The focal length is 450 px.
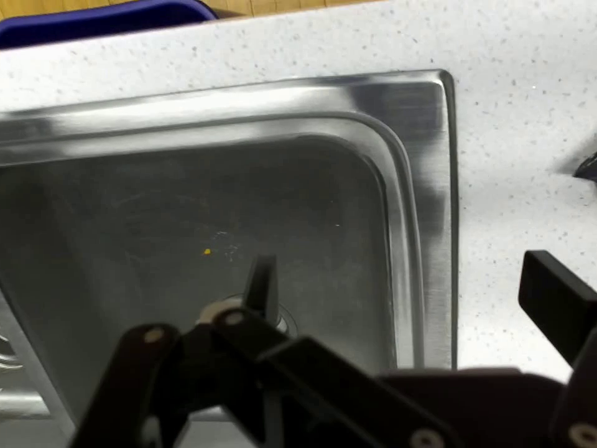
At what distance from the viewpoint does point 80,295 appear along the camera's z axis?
0.53 meters

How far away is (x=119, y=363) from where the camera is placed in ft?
0.32

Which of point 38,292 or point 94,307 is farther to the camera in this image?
point 94,307

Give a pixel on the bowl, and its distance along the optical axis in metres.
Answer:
(102, 22), 0.652 metres

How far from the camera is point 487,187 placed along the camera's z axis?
0.31 m

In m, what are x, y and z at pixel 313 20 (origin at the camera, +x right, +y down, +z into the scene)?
(0.009, -0.124, 0.276)

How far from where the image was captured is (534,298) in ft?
0.49

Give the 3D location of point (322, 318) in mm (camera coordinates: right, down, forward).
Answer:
(29, 115, 553)

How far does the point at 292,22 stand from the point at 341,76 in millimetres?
44

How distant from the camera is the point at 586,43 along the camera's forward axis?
0.851ft

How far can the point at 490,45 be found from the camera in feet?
0.88

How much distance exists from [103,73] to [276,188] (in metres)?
0.21

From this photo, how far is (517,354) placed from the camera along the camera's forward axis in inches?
14.84

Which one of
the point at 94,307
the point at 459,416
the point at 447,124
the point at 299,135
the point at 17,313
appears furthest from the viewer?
the point at 94,307

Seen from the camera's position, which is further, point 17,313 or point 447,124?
point 17,313

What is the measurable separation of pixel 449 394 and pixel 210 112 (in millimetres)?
262

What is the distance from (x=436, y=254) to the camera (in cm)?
33.8

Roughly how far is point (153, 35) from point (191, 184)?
21.1 cm
